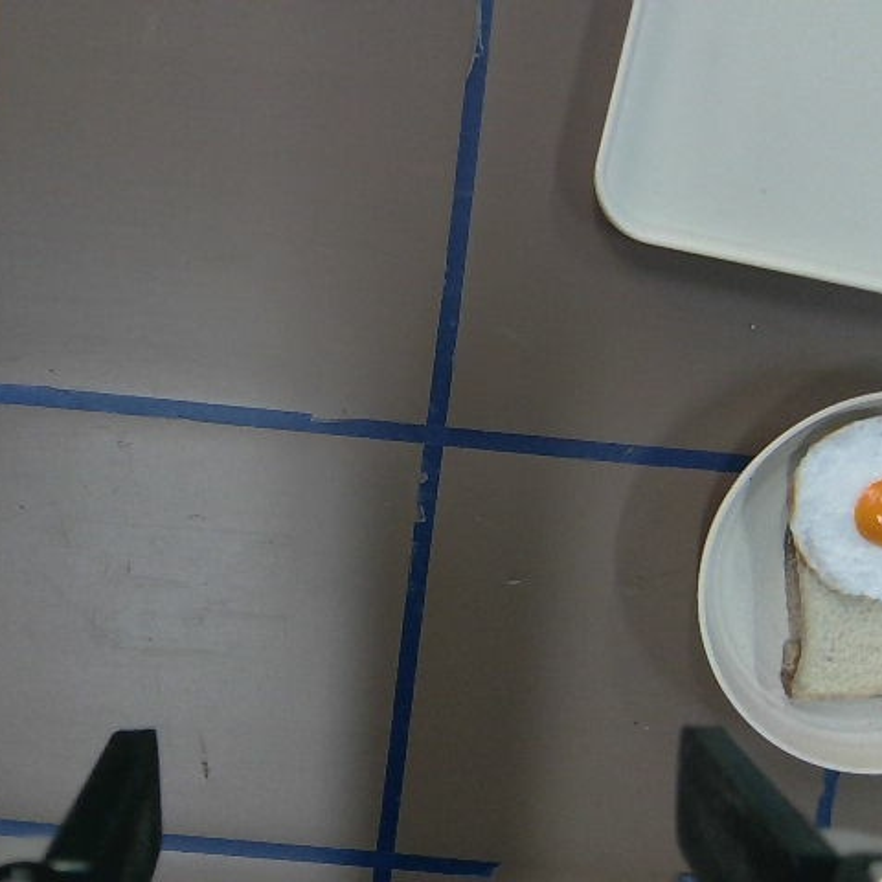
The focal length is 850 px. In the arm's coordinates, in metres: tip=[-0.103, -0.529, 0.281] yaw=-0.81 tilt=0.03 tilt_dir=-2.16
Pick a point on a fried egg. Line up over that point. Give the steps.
Fried egg: pixel (860, 482)
Spot straight below the gripper: (366, 483)
Offset right in the image ≈ 0.242 m
Offset up in the image ≈ 0.002 m
Image right, in the arm's axes = (cos(yaw), sin(yaw)) = (cos(-0.81), sin(-0.81)) = (0.689, -0.724)
Image up, in the arm's axes = (-sin(yaw), cos(yaw)) = (0.724, 0.689)
Move = offset right × image right + offset up × image up = 0.242 × (0.689, -0.724) + 0.002 × (0.724, 0.689) = (0.168, -0.174) m
Target = tip + move = (-0.103, -0.529) + (0.168, -0.174) = (0.065, -0.703) m
Distance to move = √(0.168² + (-0.174)²) = 0.242 m
Already lined up (within 0.02 m)? 0.242 ≥ 0.02, so no
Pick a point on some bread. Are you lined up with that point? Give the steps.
Bread: pixel (851, 647)
Spot straight below the gripper: (366, 483)
Offset right in the image ≈ 0.250 m
Offset up in the image ≈ -0.087 m
Image right, in the arm's axes = (cos(yaw), sin(yaw)) = (cos(-0.81), sin(-0.81)) = (0.689, -0.724)
Image up, in the arm's axes = (-sin(yaw), cos(yaw)) = (0.724, 0.689)
Move = offset right × image right + offset up × image up = 0.250 × (0.689, -0.724) + (-0.087) × (0.724, 0.689) = (0.109, -0.241) m
Target = tip + move = (-0.103, -0.529) + (0.109, -0.241) = (0.006, -0.770) m
Distance to move = √(0.109² + (-0.241)²) = 0.265 m
Lined up (within 0.02 m)? 0.265 ≥ 0.02, so no
